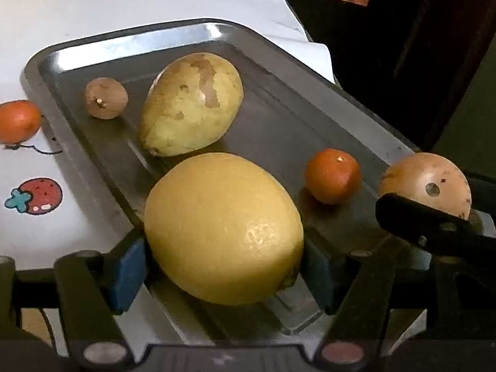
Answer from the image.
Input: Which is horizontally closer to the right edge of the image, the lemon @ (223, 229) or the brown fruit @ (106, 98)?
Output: The lemon
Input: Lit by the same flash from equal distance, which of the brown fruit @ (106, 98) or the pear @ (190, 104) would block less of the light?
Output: The brown fruit
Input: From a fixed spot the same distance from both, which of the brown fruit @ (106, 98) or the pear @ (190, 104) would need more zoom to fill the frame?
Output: The brown fruit
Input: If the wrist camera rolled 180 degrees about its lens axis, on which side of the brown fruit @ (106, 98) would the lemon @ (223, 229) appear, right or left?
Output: Left
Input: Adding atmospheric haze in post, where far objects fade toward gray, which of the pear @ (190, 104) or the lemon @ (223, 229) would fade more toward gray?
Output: The pear
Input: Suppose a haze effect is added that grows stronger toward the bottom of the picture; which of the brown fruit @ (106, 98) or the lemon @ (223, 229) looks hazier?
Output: The lemon
